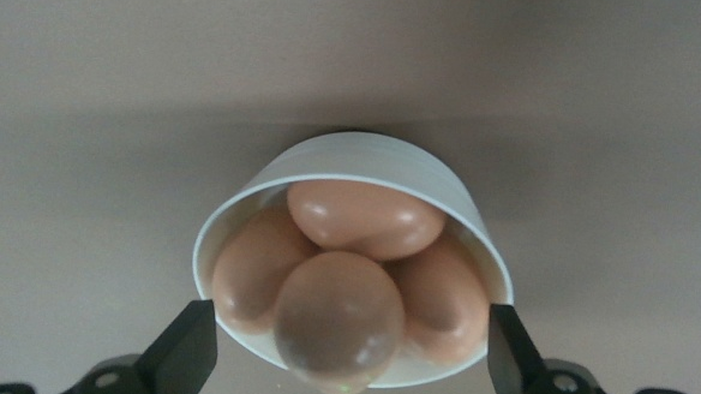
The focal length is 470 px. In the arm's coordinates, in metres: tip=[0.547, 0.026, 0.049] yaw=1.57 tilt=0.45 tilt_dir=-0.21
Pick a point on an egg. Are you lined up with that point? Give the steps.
Egg: at (339, 321)
Spot straight below the gripper: (356, 314)
Gap right in the picture ~ -0.002 m
Gap up in the picture ~ 0.017 m
Picture right, in the arm's axes = (cos(yaw), sin(yaw)) = (cos(1.57), sin(1.57)) = (0.001, 1.000)
Picture up, in the arm's axes = (-sin(yaw), cos(yaw)) = (-1.000, 0.001)
Move = gap right * picture right + gap up * picture up = -0.002 * (0.001, 1.000) + 0.017 * (-1.000, 0.001) = (-0.017, -0.002) m
New position = tip + move = (0.547, 0.026) + (-0.017, -0.002) = (0.530, 0.024) m
Distance to move = sqrt((-0.017)**2 + (-0.002)**2) = 0.017 m
Lined up (within 0.02 m)? 0.017 < 0.02, so yes
